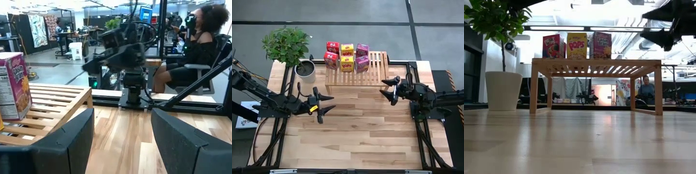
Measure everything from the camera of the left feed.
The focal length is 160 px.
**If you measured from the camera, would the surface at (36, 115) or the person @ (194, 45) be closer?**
The surface at (36, 115).

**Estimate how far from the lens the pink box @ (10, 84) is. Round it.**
0.3 meters.

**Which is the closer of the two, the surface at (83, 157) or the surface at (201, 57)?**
The surface at (83, 157).

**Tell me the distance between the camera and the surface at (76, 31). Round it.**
5.2 meters.

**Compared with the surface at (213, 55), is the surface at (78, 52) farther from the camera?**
Yes.

